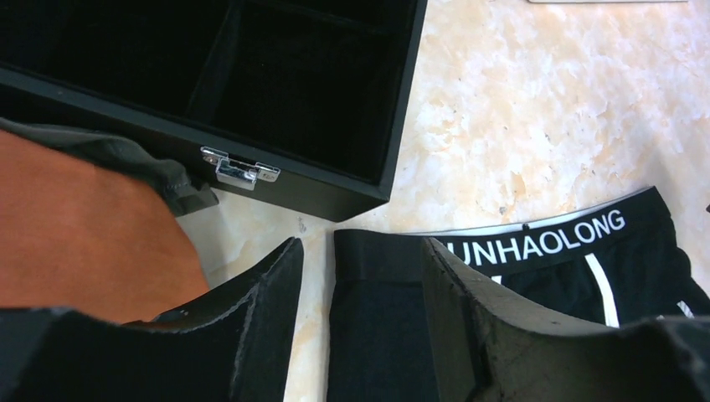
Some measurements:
Of the spot at pixel column 687, row 85 and the spot at pixel column 438, row 350, the one in front from the camera's view is the spot at pixel column 438, row 350.
The z-distance from the camera to the spot at pixel column 447, row 126 is 27cm.
Comparing the spot at pixel column 114, row 208 with the spot at pixel column 203, row 78, the object at greater depth is the spot at pixel column 203, row 78.
Measured from the camera, the spot at pixel column 56, row 248 is 13cm away.
The spot at pixel column 90, row 312 appears at a camera distance of 14cm.
The actual distance between the spot at pixel column 203, row 78 and the spot at pixel column 438, row 350 is close to 15cm.
